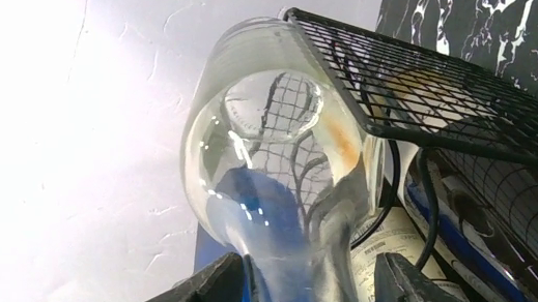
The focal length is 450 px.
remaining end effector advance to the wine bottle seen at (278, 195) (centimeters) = 2
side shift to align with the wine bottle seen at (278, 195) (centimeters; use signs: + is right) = -1
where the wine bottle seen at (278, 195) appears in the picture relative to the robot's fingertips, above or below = above
